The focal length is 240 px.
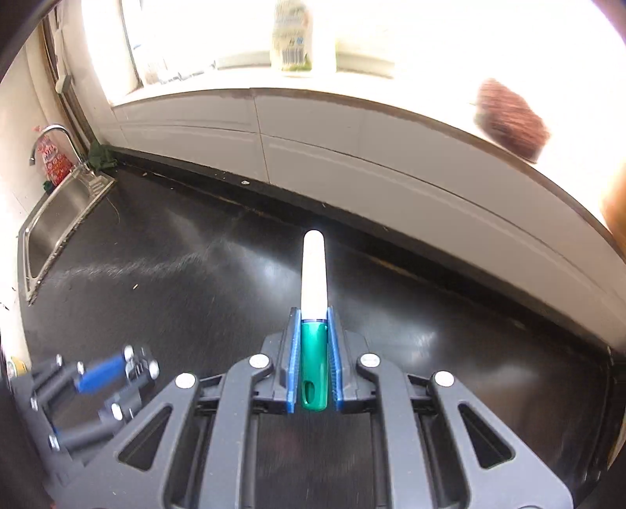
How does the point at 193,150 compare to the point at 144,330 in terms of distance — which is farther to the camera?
the point at 193,150

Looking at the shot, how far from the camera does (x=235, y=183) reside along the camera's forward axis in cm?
30.0

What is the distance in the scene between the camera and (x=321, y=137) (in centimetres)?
20.2

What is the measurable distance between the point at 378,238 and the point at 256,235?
5.96 inches

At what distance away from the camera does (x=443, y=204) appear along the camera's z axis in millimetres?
190

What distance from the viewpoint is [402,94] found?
0.156 meters

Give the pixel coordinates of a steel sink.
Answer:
(55,223)

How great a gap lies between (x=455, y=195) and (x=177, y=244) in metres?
0.337

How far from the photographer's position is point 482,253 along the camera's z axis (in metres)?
0.203

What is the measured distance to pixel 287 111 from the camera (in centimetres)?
19.2

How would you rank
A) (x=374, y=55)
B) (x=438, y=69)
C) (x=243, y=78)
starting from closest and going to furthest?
(x=438, y=69) → (x=374, y=55) → (x=243, y=78)

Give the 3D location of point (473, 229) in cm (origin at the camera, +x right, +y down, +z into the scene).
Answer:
(15.0, -2.6, 18.9)

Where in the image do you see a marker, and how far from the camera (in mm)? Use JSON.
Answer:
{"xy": [314, 298], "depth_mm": 117}

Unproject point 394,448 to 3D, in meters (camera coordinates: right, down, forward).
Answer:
(0.019, 0.045, 0.040)

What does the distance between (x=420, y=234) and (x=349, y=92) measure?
0.505 ft

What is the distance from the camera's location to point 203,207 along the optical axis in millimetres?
334

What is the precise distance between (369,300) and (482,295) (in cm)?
13.5

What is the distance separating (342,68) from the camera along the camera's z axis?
0.655 feet

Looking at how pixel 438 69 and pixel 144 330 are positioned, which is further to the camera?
pixel 144 330
